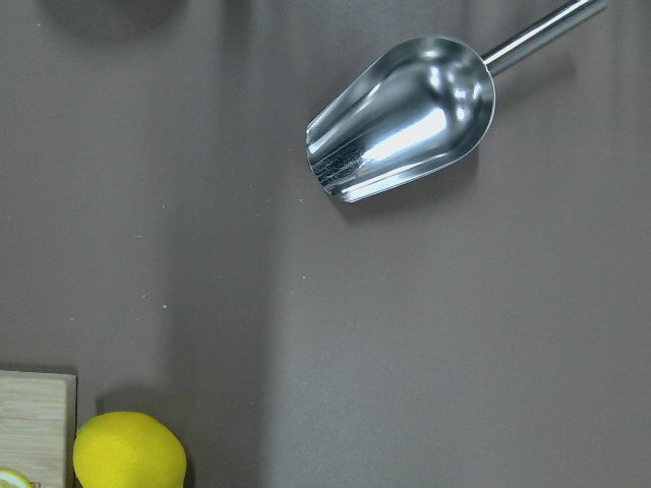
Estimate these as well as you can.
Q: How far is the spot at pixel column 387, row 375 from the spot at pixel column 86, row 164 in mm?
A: 309 millimeters
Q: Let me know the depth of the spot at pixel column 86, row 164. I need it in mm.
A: 399 millimeters
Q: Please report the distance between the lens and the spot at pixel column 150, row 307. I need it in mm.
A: 396 millimeters
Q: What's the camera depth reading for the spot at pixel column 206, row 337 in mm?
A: 394 millimeters
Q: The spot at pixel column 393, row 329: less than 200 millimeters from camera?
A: no
